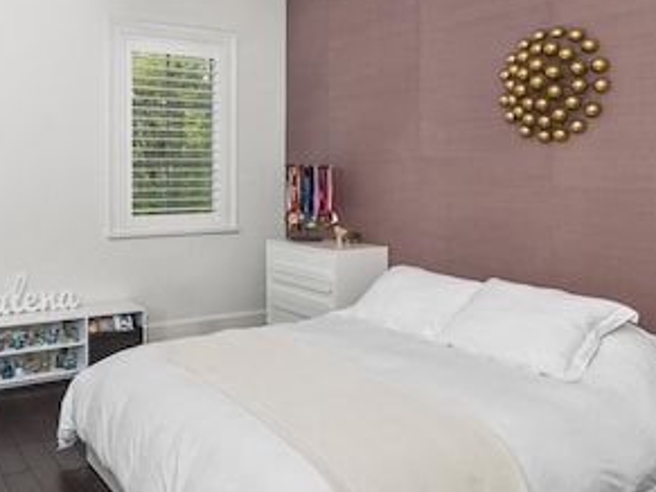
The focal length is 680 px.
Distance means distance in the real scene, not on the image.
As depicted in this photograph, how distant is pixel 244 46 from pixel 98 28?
117cm

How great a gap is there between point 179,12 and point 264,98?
95 cm

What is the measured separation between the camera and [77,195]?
4.30m

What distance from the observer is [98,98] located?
4.30 m

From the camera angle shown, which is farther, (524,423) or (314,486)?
(524,423)

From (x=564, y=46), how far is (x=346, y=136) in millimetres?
1688

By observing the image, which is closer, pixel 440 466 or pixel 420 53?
pixel 440 466

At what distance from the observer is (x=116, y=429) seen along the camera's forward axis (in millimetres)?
2525

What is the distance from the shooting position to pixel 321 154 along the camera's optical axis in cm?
503

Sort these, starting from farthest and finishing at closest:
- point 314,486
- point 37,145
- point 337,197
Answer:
point 337,197, point 37,145, point 314,486

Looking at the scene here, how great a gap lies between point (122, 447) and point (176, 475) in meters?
0.41

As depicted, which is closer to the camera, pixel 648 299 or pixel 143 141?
pixel 648 299

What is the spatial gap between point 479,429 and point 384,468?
41 centimetres

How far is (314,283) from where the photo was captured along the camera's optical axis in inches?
176

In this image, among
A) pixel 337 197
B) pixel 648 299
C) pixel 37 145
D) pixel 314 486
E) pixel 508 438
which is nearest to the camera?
pixel 314 486

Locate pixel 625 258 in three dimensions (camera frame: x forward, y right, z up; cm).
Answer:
(339, 133, -4)

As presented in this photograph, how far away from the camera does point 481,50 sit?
387 cm

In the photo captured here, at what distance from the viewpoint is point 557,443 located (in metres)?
2.34

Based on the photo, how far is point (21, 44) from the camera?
155 inches

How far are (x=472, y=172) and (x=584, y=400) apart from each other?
1.71 meters

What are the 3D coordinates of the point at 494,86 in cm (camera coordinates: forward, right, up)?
(383, 88, 88)

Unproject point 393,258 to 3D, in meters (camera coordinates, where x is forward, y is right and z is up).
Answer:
(4.56, 0.39, -0.06)

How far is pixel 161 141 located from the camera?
4.69 meters
